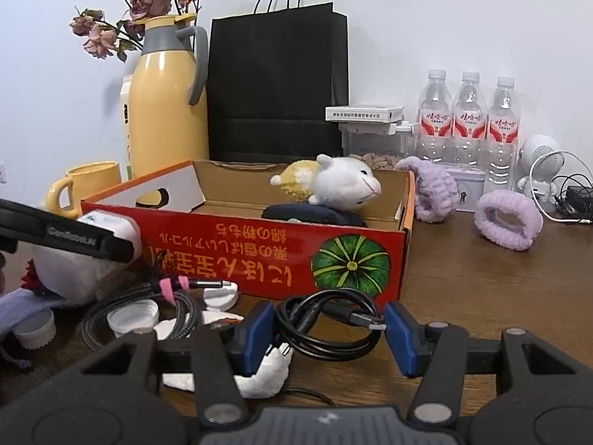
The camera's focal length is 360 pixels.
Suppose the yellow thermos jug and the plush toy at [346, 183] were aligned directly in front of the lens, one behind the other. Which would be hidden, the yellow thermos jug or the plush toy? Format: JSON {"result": "the yellow thermos jug"}
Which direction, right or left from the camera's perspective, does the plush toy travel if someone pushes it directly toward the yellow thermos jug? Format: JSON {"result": "left"}
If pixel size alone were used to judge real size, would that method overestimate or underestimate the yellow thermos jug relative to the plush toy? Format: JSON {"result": "underestimate"}
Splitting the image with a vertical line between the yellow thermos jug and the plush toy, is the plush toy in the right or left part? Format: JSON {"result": "right"}
